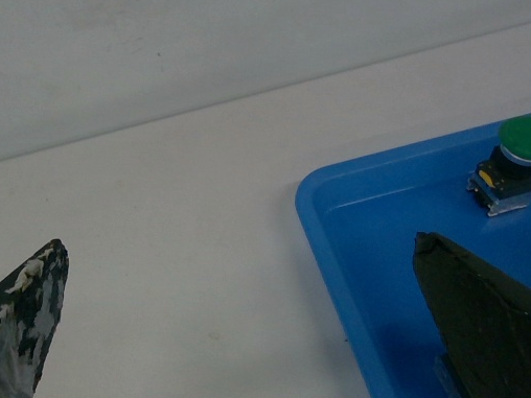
the shallow tray left-right offset from the fingertips: 12 cm right
the shallow tray axial distance ahead of gripper: 20 cm
